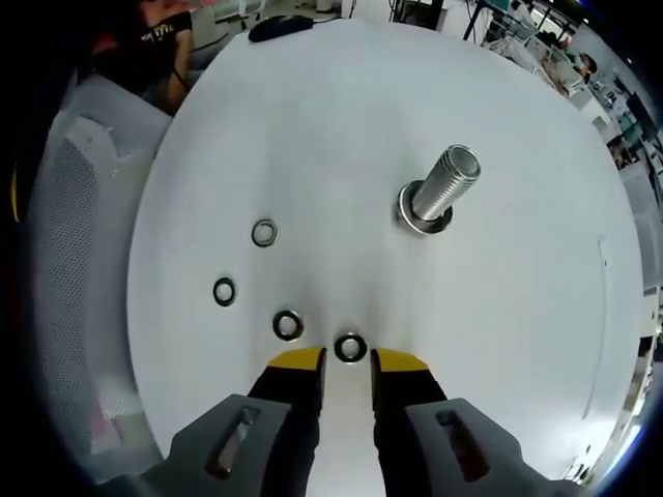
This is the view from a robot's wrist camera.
farther from lens, the spot at pixel column 361, row 284 or the spot at pixel column 455, row 114: spot at pixel column 455, row 114
the spot at pixel column 455, row 114 to the spot at pixel column 477, row 124 straight line (millimeters): 26
the spot at pixel column 476, row 266 distance from lens (millimeters): 131
distance from the spot at pixel column 323, row 201 to the spot at pixel column 520, row 224 (millimeters): 164
